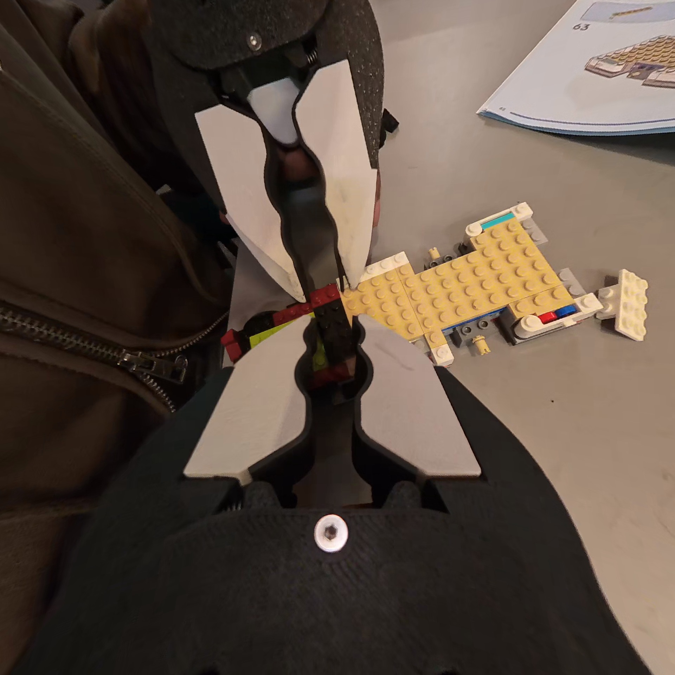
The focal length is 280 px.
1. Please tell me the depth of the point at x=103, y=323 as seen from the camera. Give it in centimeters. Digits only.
13.1
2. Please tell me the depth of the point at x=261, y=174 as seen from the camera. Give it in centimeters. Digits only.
12.6
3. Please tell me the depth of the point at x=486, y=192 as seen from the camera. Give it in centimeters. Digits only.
17.9
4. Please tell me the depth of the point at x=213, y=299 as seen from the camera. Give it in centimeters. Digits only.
20.5
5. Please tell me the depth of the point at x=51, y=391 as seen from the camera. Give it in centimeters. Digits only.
11.0
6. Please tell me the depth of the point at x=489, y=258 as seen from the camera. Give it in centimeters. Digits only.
14.1
